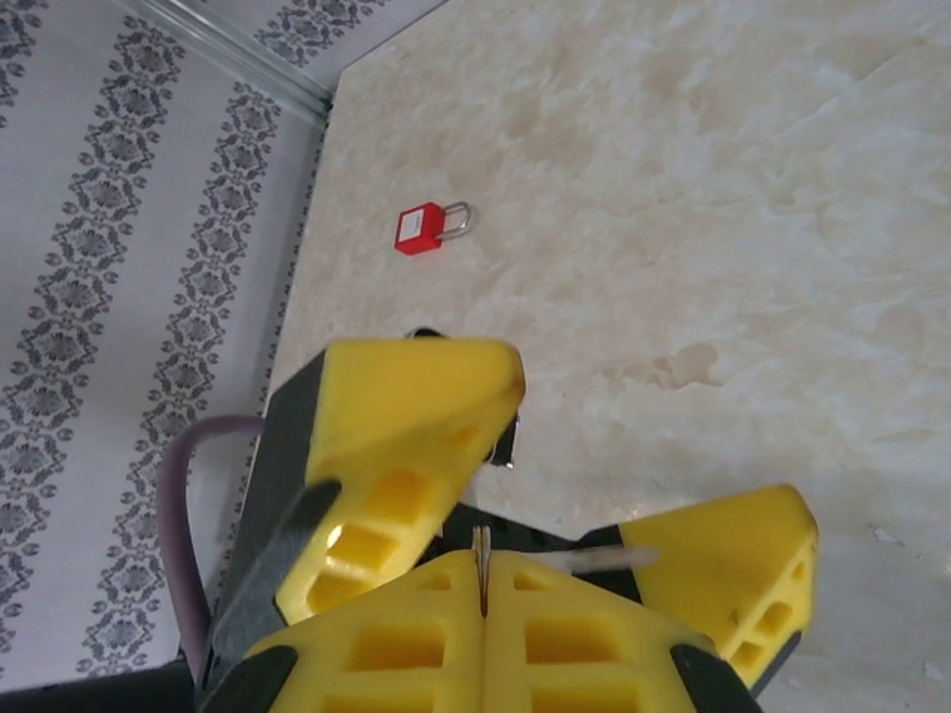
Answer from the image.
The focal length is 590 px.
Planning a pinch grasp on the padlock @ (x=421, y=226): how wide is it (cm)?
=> 4.1cm
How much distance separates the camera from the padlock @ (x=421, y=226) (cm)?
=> 53.2cm
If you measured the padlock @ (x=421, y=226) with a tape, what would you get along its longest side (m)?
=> 0.079m
